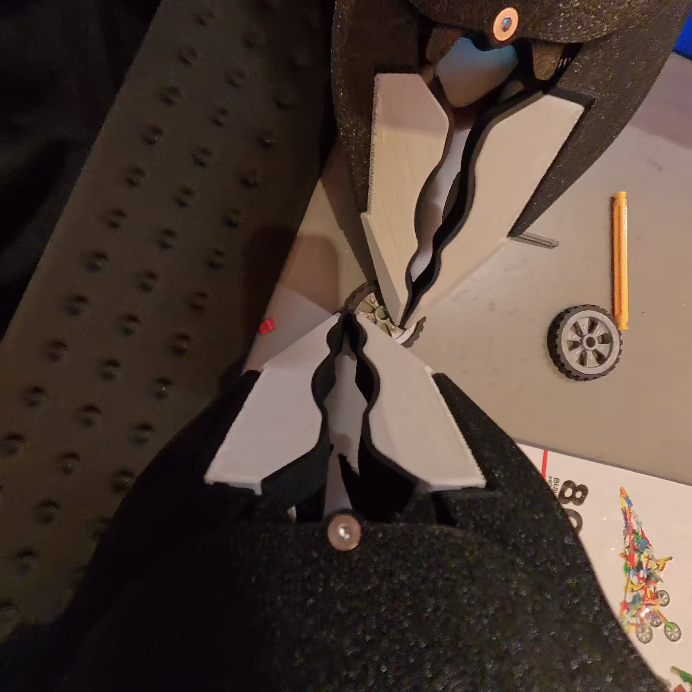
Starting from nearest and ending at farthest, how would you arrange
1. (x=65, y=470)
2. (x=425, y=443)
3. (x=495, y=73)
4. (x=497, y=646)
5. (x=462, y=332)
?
(x=497, y=646) < (x=425, y=443) < (x=495, y=73) < (x=65, y=470) < (x=462, y=332)

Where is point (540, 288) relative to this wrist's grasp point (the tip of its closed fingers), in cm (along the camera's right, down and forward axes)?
(11.9, -2.1, 2.6)

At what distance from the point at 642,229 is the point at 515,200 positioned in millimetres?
158

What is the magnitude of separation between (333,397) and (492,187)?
0.389ft

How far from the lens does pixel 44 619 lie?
0.400 feet

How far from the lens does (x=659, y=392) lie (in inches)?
7.28

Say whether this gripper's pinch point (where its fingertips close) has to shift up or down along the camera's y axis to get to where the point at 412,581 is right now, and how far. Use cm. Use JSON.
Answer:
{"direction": "down", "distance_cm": 5.2}

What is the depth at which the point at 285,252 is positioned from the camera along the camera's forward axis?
0.506ft

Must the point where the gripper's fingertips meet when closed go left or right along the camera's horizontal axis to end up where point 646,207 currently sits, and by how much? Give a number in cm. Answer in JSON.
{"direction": "right", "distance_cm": 19.5}

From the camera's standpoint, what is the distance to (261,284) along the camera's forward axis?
146 mm

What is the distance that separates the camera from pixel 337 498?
0.521 feet

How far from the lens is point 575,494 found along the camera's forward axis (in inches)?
6.65

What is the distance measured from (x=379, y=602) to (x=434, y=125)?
4.79 inches

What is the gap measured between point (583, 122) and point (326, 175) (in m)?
0.117

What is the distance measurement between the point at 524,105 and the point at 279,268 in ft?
0.375

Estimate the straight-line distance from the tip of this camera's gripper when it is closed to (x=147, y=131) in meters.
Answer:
0.127

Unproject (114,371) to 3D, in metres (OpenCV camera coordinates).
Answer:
(-0.103, 0.011, 0.130)

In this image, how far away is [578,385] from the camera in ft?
0.586

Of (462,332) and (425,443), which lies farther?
(462,332)

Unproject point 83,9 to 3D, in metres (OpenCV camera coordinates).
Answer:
(-0.126, -0.161, 0.139)

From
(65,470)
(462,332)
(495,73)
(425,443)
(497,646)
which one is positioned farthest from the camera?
(462,332)

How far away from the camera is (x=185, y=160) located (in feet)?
0.448

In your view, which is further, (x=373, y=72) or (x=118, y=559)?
(x=373, y=72)

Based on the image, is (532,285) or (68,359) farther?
(532,285)

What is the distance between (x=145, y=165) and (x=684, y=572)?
37.6 centimetres

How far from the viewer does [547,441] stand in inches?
6.89

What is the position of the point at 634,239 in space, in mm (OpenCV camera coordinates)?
(186, -69, 187)
